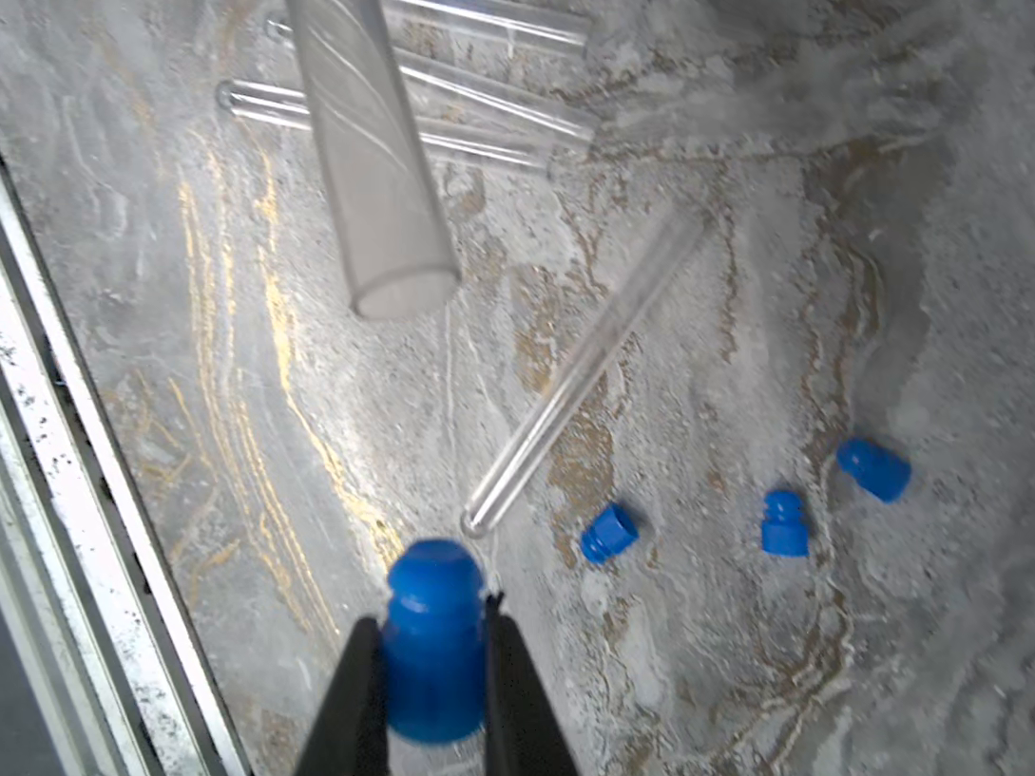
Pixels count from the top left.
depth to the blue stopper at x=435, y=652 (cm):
8
